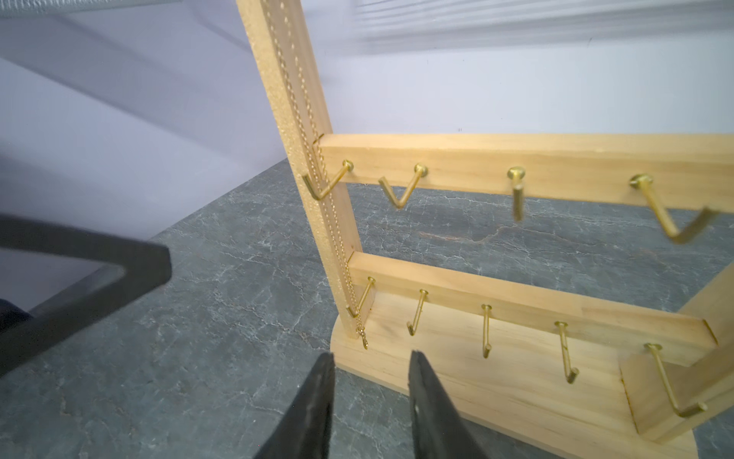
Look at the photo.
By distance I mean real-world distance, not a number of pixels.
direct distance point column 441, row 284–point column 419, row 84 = 41 cm.
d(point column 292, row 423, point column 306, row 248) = 31 cm.
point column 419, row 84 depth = 47 cm.
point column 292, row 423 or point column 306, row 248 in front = Point column 292, row 423.
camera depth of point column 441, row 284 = 17 cm.
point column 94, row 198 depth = 41 cm.
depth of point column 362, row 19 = 47 cm.
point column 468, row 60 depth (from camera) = 40 cm.
